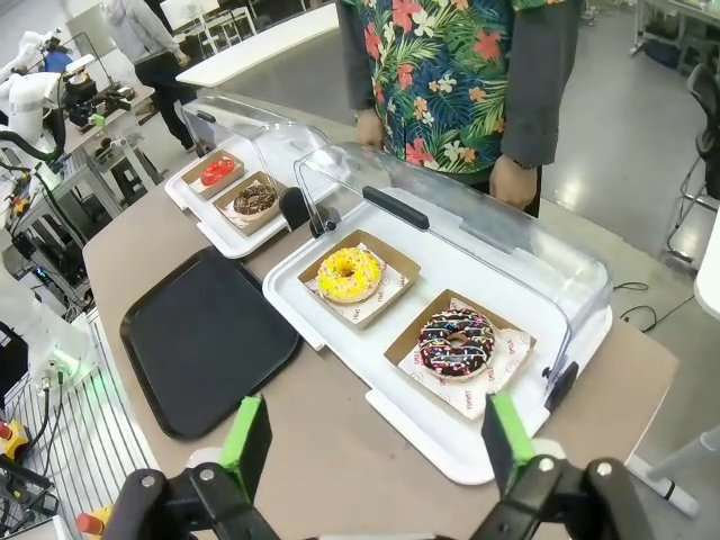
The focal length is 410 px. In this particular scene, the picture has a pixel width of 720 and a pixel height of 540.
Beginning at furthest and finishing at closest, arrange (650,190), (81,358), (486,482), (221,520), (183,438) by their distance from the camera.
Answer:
(650,190) → (81,358) → (183,438) → (486,482) → (221,520)

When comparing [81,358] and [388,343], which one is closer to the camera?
[388,343]

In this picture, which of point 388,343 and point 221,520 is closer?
point 221,520

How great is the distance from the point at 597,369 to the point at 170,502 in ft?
1.477

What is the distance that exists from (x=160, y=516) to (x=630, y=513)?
0.113 meters

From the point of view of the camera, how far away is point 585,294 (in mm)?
312

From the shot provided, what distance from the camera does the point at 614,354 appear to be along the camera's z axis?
40.0 cm

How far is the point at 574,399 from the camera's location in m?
0.390

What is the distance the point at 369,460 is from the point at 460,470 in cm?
11.5

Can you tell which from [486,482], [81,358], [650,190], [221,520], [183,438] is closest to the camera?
[221,520]

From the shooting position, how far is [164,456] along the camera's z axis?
0.509m

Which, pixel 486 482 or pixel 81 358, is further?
pixel 81 358

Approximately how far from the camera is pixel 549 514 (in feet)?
0.288

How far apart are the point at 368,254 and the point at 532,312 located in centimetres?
23.8

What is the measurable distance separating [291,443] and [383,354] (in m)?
0.166

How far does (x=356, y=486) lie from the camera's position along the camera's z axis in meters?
0.436

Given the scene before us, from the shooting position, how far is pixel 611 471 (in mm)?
83

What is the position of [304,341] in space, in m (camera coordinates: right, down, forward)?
(-0.070, 0.083, 0.575)

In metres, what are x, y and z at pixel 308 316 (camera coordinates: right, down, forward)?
(-0.063, 0.047, 0.572)

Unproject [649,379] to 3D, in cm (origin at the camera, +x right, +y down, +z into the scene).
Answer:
(32.8, 10.7, 36.3)

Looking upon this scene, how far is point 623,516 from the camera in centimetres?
6.8

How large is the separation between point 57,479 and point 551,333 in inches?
36.36

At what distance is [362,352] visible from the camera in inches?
20.43
